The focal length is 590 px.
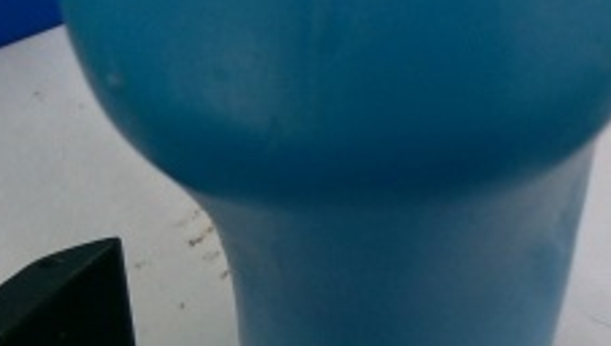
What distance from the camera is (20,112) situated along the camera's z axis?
0.310 m

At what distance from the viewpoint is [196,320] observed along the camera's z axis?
7.88 inches

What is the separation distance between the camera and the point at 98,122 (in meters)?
0.296

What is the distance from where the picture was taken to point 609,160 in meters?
0.233

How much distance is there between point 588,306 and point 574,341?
0.015 meters

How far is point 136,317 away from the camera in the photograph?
0.205 metres

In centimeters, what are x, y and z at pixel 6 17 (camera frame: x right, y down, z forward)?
(-16.7, -8.7, 35.7)

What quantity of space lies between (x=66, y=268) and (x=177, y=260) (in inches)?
5.49

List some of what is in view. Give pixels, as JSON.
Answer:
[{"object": "bottle", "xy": [387, 236]}]

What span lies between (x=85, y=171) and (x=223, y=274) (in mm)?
93

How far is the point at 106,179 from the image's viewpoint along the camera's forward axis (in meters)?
0.263

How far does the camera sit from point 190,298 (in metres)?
0.208

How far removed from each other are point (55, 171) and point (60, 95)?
0.063 meters

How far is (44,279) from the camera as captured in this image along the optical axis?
0.082 m

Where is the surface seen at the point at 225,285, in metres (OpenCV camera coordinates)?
(-0.028, 0.040, 0.211)
